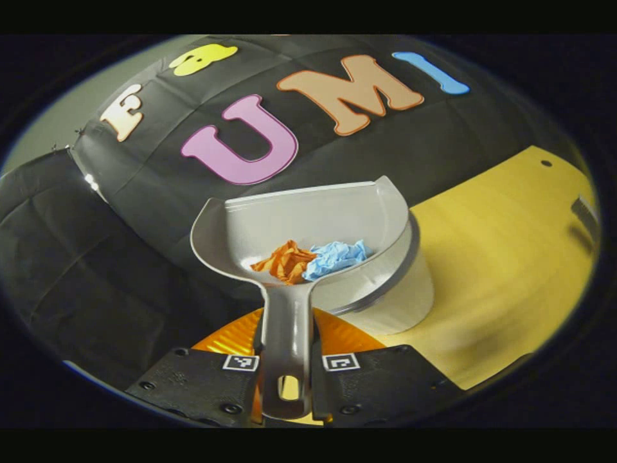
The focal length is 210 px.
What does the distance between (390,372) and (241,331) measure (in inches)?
3.03

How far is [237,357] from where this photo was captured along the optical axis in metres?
0.064

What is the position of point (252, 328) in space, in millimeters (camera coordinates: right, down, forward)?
(-30, 60, 97)

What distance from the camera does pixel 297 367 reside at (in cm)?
8.3

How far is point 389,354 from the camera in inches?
2.62

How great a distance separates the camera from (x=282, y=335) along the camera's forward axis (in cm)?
9.7

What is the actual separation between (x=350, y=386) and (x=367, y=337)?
44 millimetres

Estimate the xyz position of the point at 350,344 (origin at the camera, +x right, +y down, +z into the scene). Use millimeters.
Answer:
(22, 62, 85)

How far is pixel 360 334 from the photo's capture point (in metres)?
0.094

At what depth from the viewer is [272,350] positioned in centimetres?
8.8

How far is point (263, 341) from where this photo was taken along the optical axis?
3.44 inches

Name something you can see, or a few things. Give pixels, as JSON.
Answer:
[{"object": "grey dustpan", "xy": [324, 218]}, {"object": "blue paper wad", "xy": [339, 254]}, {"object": "orange paper wad", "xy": [285, 260]}, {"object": "white ribbed bin", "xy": [401, 295]}]

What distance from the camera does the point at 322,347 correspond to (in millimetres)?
82
